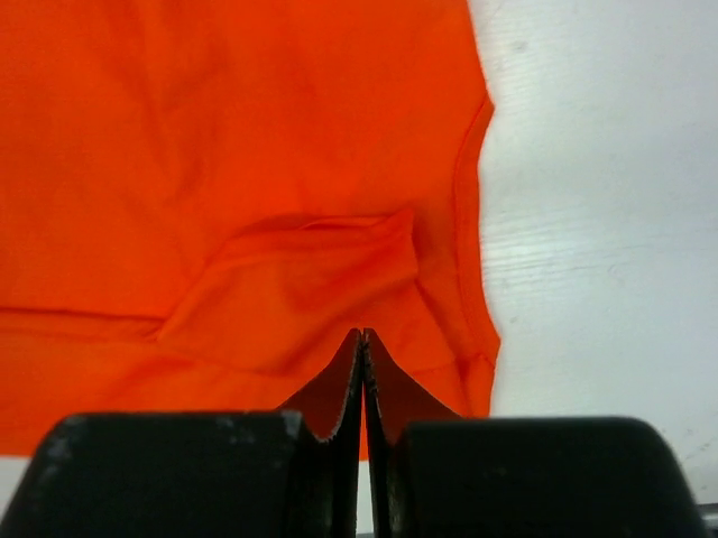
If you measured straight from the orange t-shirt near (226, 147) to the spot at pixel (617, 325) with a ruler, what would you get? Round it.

Around 0.25 m, point to point.

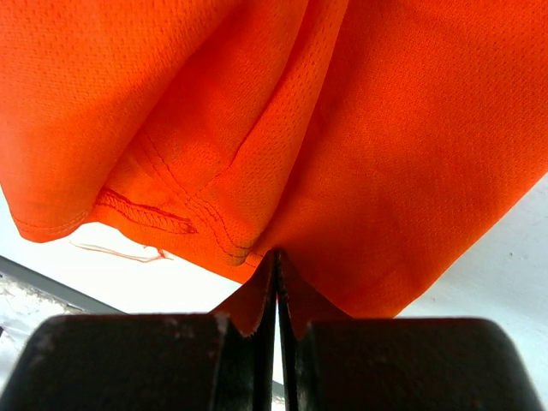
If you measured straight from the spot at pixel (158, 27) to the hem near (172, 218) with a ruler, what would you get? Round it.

Around 0.08 m, point to point.

